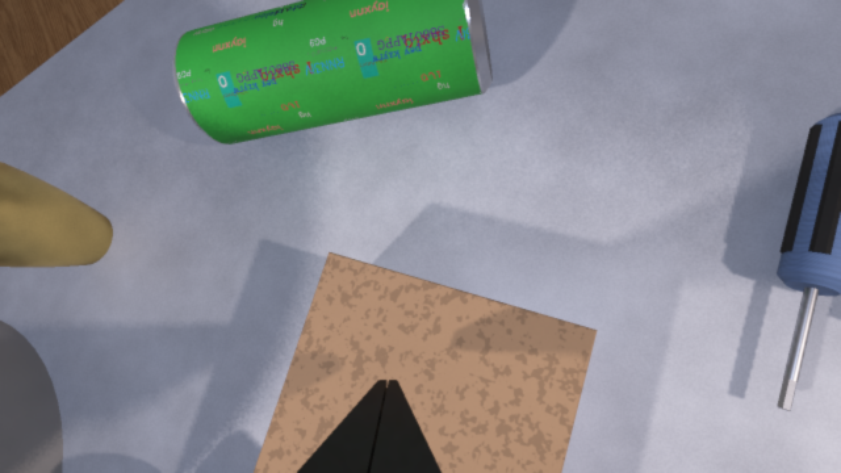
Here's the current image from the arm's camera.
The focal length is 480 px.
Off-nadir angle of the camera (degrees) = 20 deg
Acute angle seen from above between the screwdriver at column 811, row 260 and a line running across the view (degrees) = 70 deg
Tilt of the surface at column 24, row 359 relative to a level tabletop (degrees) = 83 deg
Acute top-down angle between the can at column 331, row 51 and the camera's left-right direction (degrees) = 5 deg
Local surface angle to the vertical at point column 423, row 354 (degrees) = 90 deg
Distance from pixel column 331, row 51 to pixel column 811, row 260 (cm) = 18.6 cm
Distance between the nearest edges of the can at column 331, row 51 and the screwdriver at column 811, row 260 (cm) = 11.8 cm
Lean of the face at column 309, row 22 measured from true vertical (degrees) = 90 deg
